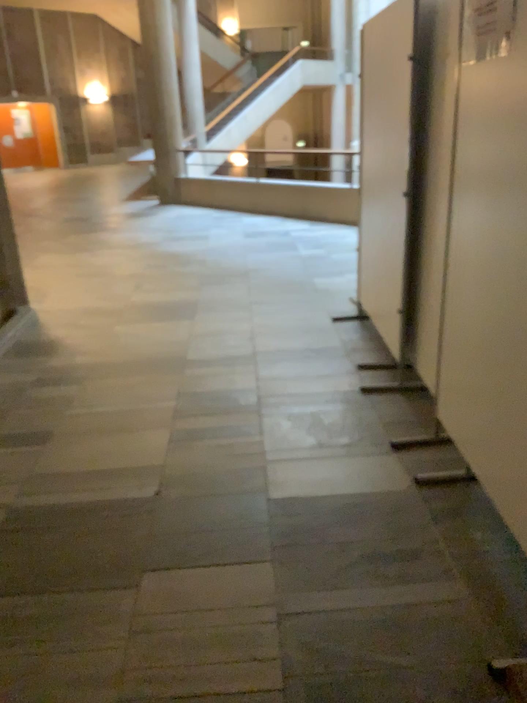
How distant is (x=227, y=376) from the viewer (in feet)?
11.7

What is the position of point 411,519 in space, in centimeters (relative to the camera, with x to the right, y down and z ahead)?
(56, 64, 224)

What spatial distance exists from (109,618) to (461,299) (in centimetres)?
166

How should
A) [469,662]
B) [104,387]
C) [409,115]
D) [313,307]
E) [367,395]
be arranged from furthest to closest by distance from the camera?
[313,307] → [104,387] → [367,395] → [409,115] → [469,662]

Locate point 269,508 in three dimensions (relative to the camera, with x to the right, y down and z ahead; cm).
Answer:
(2, 63, 235)

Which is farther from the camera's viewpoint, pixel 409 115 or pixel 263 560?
pixel 409 115

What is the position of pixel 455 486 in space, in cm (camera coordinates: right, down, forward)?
(77, 55, 240)

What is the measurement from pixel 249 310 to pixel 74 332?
1336 mm

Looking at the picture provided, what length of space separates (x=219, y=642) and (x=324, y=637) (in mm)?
310

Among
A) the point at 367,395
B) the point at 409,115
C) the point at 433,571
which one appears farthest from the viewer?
the point at 367,395

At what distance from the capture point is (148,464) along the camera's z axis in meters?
2.70

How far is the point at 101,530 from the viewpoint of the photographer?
7.46ft

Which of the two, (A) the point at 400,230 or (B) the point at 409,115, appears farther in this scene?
(A) the point at 400,230

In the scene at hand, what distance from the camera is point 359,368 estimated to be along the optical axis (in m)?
3.56

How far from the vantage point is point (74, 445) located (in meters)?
2.89

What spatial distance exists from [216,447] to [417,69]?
2.00 meters

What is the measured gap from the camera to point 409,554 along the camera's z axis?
206 centimetres

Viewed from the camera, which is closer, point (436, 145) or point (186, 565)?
point (186, 565)

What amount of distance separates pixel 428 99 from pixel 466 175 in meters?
0.74

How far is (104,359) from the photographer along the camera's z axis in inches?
153

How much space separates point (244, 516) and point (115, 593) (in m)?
0.56

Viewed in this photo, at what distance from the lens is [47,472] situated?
2674 millimetres

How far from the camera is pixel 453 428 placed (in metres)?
2.43
